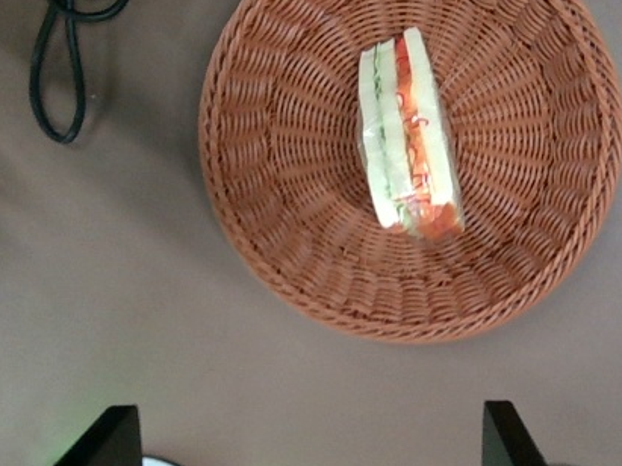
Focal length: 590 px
Is the basket @ 279,224 inside 6.8 inches of the manipulator's finger tips? Write 1 for yes and 0 for no. 0
